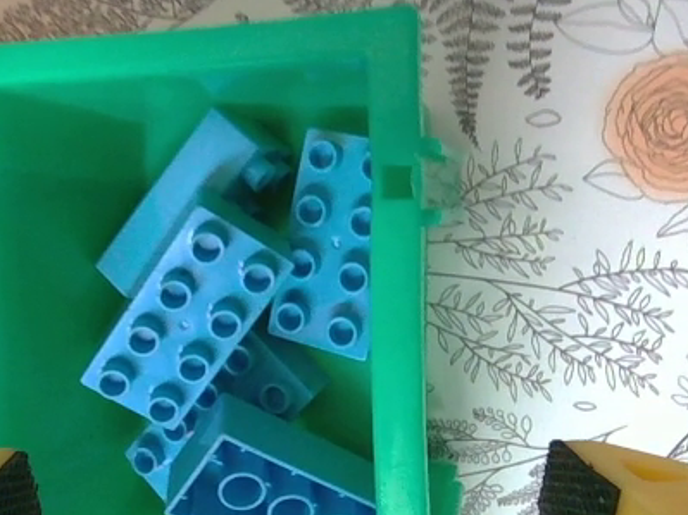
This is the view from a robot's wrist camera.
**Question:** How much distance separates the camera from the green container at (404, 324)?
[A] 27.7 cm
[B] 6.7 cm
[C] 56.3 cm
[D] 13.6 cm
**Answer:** [D]

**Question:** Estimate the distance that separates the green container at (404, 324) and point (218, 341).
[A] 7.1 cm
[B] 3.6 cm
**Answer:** [A]

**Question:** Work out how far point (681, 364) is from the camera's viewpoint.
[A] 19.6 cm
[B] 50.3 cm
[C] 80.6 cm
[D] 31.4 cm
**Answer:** [A]

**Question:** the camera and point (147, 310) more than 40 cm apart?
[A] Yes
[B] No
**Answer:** [B]

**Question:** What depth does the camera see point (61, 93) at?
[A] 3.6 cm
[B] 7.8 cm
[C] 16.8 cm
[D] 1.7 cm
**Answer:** [C]

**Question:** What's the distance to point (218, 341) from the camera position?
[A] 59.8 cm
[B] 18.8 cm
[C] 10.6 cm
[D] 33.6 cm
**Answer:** [B]

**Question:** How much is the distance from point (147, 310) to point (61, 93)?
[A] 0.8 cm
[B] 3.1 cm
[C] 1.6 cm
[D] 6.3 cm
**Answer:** [D]

